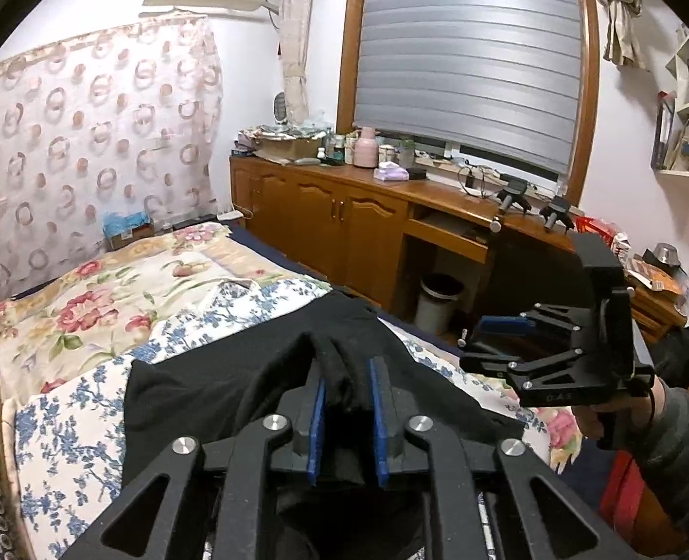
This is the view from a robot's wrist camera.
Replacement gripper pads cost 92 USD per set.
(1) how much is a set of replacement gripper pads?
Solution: A set costs 92 USD.
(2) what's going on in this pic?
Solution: A gripper is holding up a piece of black fabric over a bed in a bedroom, with another gripper held in a hand at the right.
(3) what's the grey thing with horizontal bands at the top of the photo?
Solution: It's a window blind.
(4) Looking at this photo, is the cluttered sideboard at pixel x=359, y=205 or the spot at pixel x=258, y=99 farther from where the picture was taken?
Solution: the spot at pixel x=258, y=99
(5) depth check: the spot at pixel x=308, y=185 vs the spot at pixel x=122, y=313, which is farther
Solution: the spot at pixel x=308, y=185
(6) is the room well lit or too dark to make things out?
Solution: Well lit
